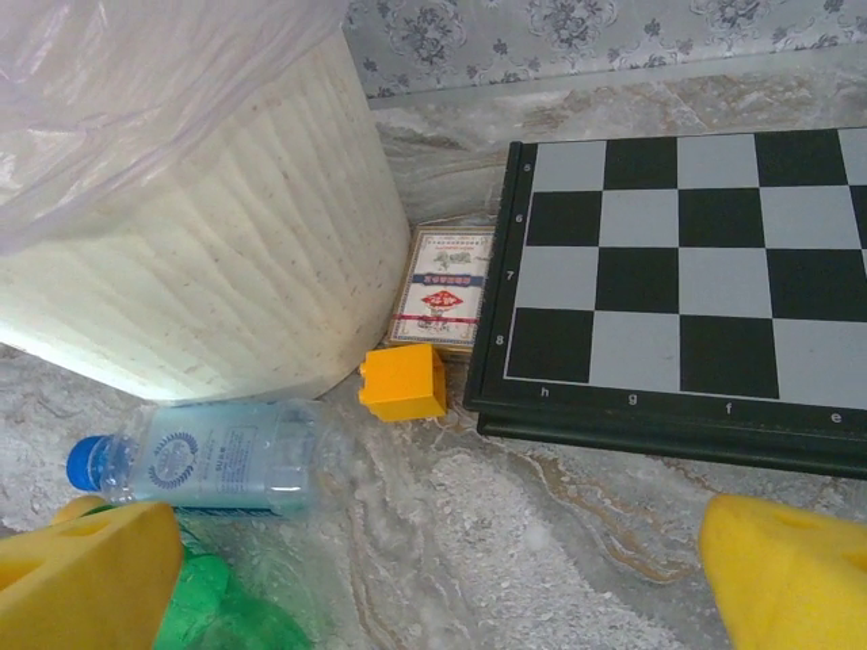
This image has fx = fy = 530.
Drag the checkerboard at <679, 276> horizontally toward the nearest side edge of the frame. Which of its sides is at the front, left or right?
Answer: Right.
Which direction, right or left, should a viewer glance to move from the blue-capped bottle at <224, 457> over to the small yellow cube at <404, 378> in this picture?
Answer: Right.
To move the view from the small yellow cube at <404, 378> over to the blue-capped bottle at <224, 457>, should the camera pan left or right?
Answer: Left.
